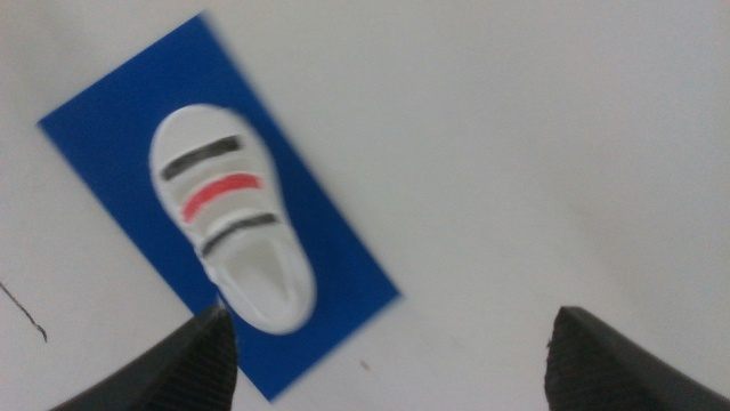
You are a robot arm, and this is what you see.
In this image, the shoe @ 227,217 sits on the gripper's left.
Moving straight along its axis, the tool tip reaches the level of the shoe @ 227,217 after 0.139 m.
